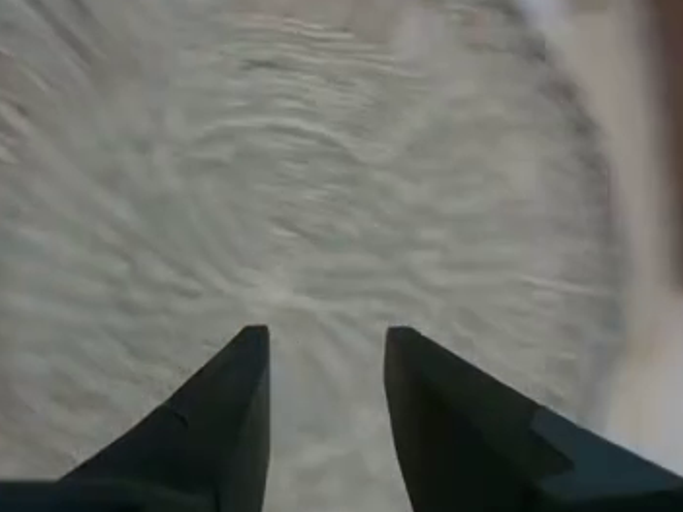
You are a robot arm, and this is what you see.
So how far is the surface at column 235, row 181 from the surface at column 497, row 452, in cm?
~22.7 centimetres
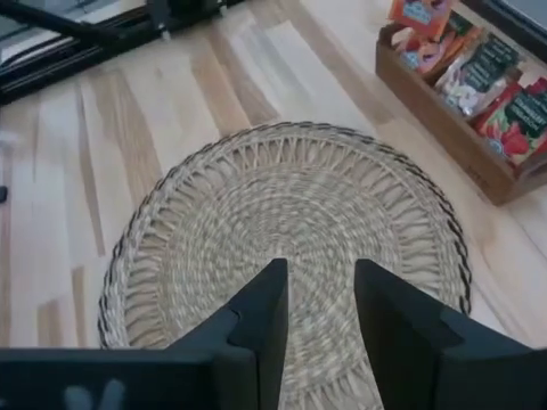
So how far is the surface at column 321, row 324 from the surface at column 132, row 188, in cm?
~30.1 centimetres
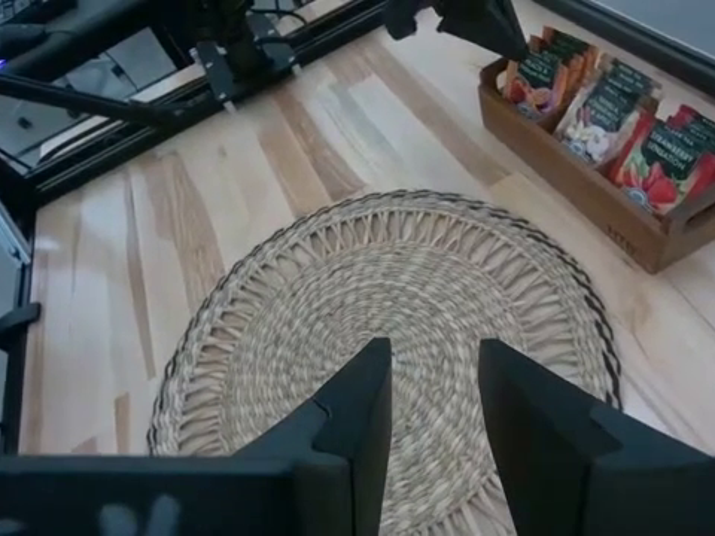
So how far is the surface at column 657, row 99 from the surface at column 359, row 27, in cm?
~47.5 centimetres
